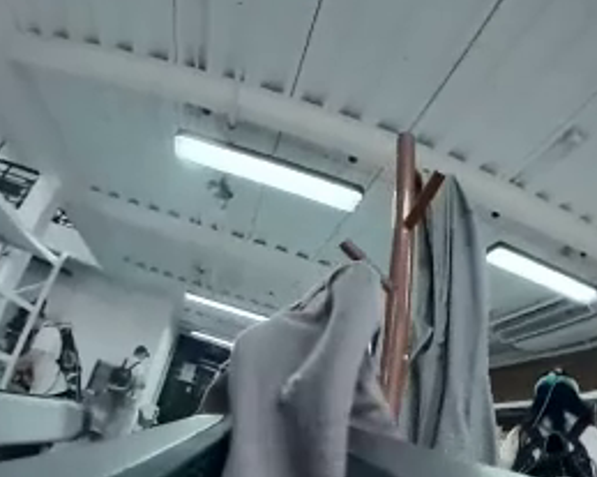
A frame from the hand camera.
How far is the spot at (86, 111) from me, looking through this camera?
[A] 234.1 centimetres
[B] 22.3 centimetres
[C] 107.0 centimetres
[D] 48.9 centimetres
[A] 234.1 centimetres
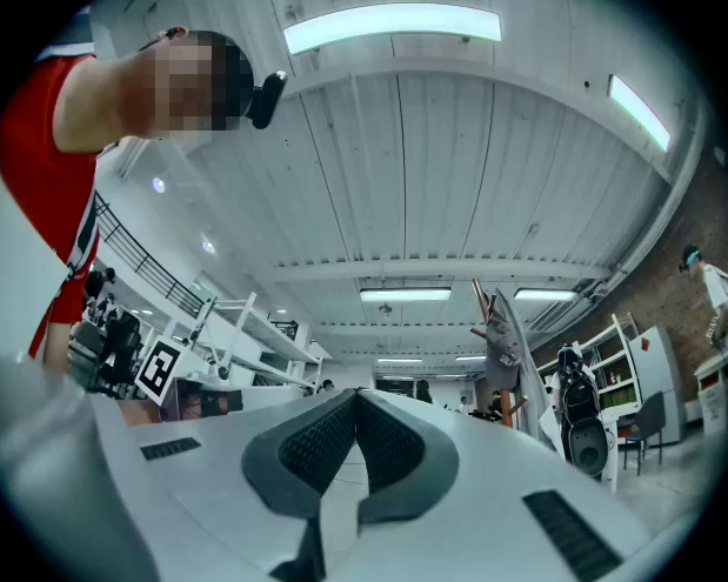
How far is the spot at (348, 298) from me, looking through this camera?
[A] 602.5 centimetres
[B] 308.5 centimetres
[B] 308.5 centimetres
